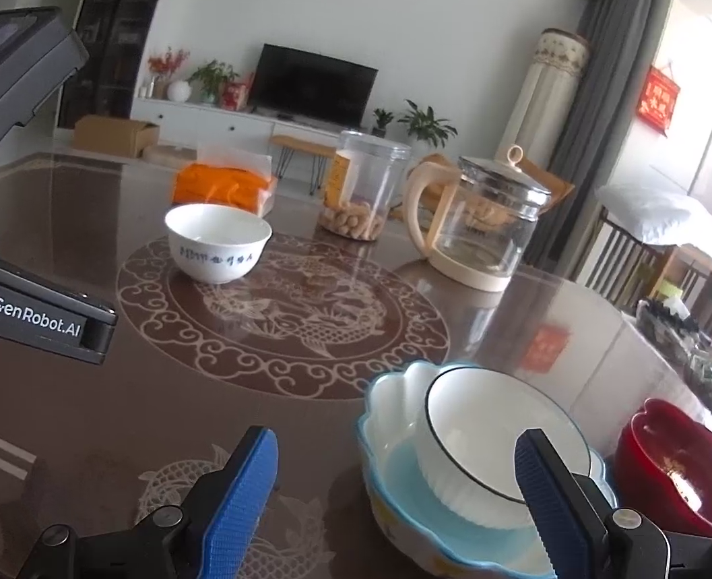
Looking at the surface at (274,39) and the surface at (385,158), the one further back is the surface at (274,39).
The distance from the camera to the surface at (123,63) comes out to 2.5 meters.
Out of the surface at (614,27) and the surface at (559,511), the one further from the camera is the surface at (614,27).
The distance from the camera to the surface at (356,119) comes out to 2.9 meters.
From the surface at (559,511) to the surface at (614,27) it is 3.2 meters.
